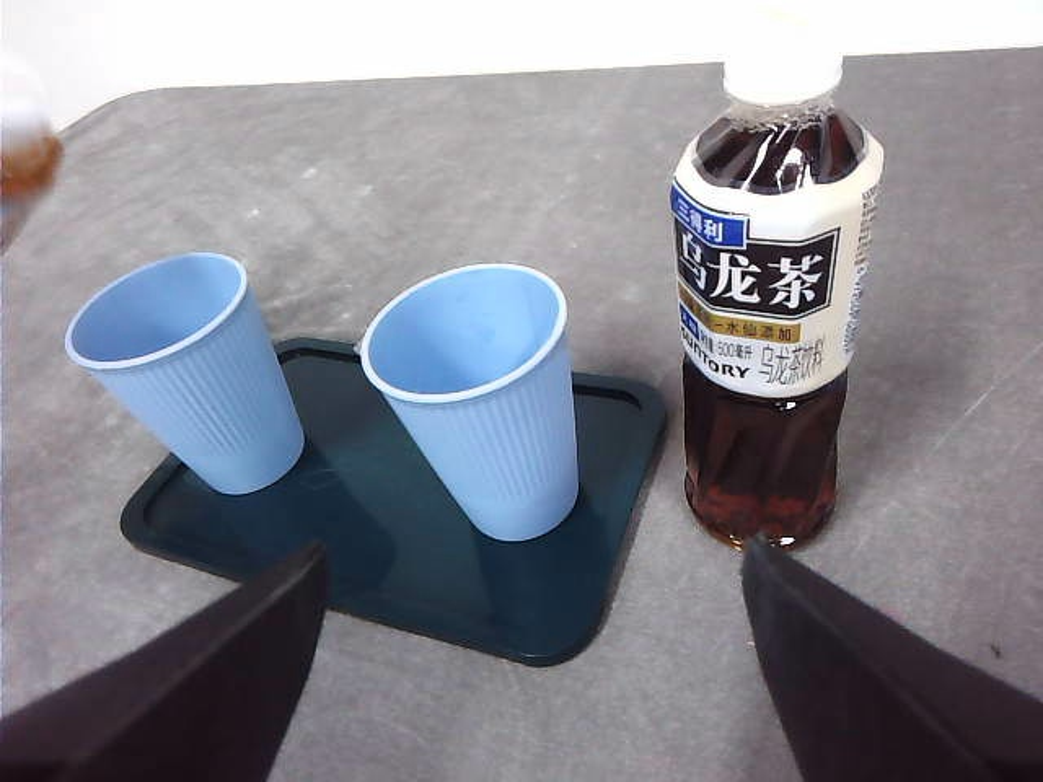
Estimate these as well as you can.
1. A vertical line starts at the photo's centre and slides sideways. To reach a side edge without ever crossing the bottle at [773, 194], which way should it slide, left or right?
Left
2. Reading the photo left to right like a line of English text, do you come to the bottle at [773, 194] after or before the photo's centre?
After
